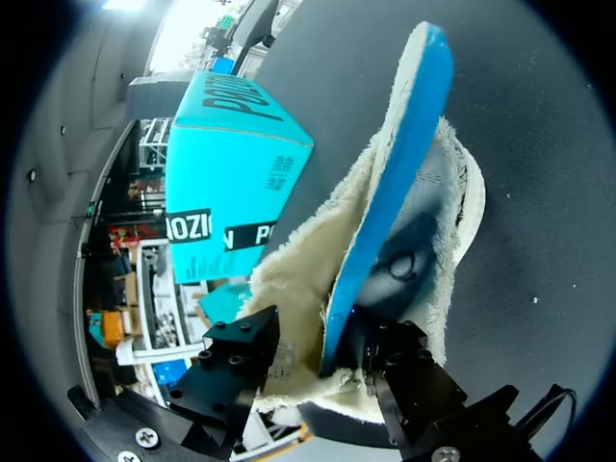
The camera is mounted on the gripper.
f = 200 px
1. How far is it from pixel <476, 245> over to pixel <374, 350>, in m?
The distance is about 0.093 m.
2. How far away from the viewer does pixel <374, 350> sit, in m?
That's 0.073 m.
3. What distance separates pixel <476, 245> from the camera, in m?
It's 0.099 m away.
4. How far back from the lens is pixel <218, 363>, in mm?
Its depth is about 62 mm.
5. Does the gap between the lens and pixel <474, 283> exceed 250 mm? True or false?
false
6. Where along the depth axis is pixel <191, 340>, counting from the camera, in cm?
About 148.4 cm.
